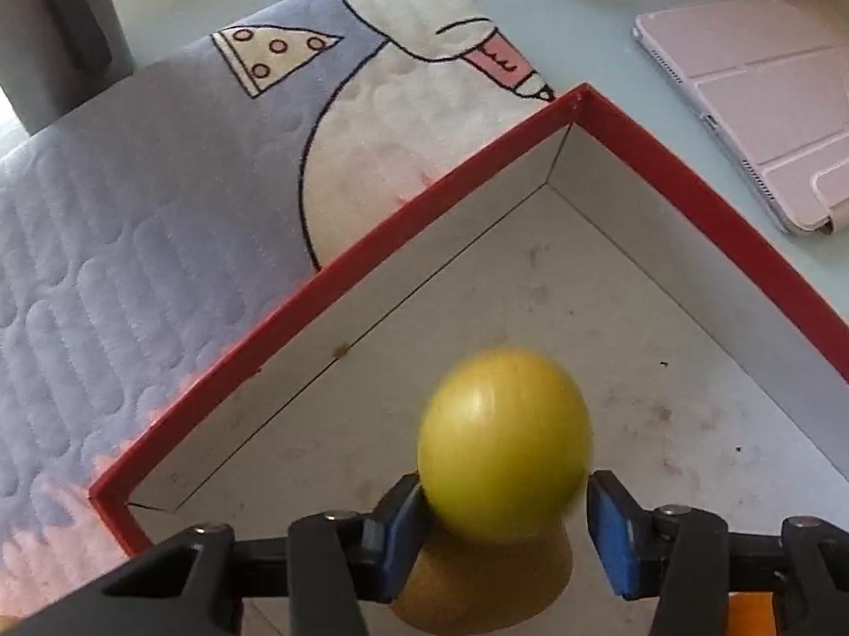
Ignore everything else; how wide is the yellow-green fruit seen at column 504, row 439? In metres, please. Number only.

0.039

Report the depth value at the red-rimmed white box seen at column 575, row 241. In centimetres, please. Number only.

25.8

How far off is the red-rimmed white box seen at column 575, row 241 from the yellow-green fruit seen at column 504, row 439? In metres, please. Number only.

0.153

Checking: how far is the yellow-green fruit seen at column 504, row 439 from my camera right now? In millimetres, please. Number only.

122

